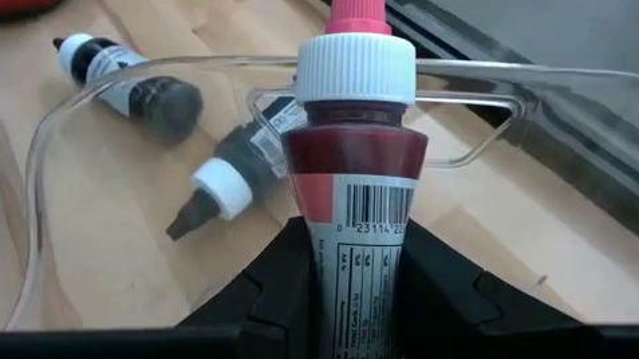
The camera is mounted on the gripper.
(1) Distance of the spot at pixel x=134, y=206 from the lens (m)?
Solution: about 0.219 meters
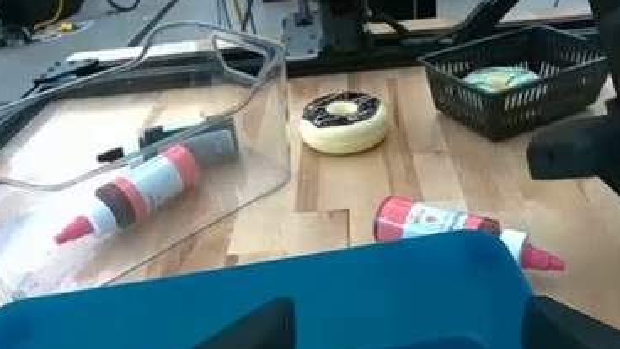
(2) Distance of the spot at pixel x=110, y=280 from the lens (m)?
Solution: about 0.386 meters
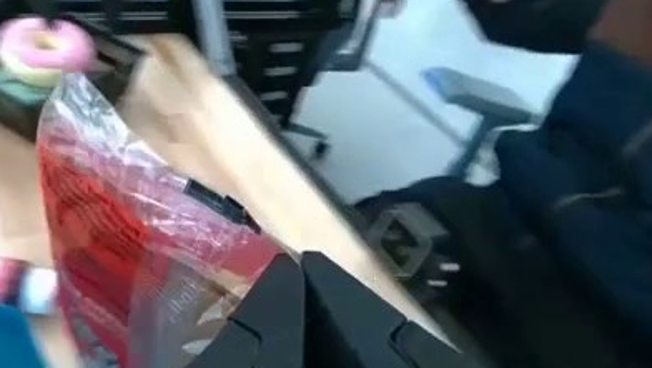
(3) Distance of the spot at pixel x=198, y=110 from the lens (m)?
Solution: about 0.563 meters
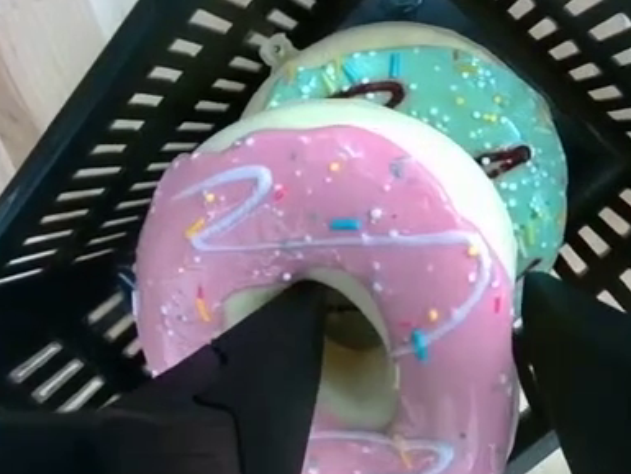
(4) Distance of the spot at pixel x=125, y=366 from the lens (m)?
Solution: about 0.144 meters
